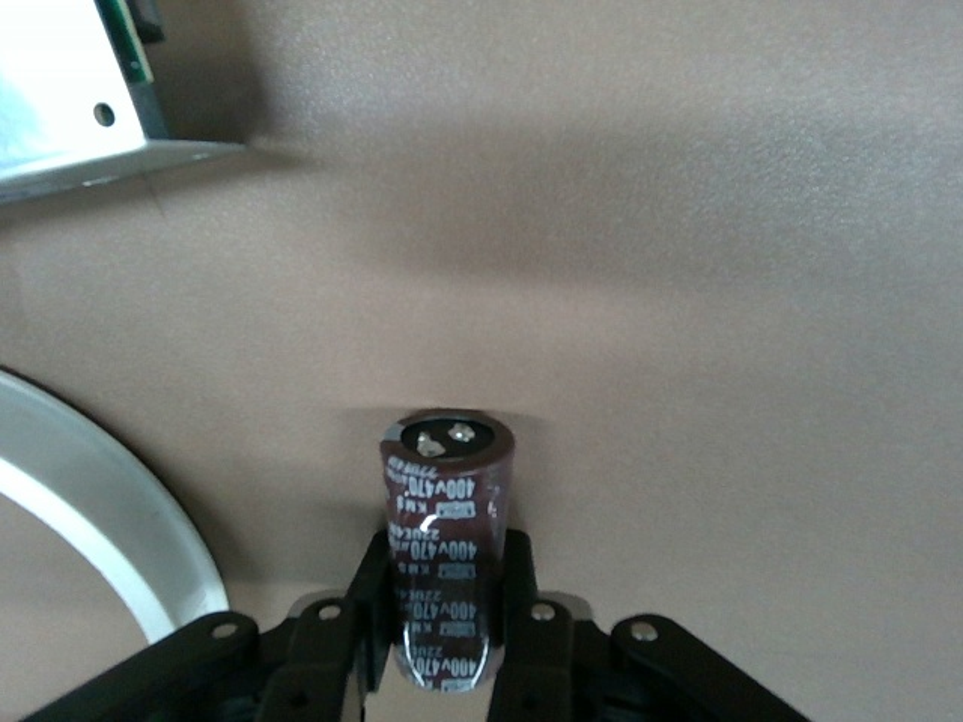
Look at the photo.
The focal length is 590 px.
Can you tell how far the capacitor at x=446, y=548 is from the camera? around 12.4 cm
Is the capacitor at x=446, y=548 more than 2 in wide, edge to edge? no
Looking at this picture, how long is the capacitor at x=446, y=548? around 6.5 cm
